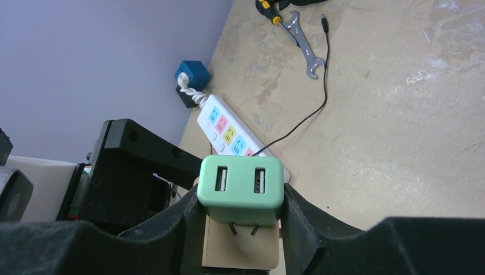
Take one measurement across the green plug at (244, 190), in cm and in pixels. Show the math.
Real size ≈ 3.9 cm
Edges: (197, 189), (283, 191)
Size in pixels = √((283 − 197)² + (191 − 189)²) = 86 px
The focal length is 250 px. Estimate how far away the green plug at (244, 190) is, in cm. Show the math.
Depth = focal length × real size ÷ size in pixels = 250 × 3.9 ÷ 86 = 11.3 cm
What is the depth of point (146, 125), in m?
0.689
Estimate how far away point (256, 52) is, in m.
0.543
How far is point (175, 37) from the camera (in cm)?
66.3
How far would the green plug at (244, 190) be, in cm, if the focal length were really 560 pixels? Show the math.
Depth = focal length × real size ÷ size in pixels = 560 × 3.9 ÷ 86 = 25.4 cm
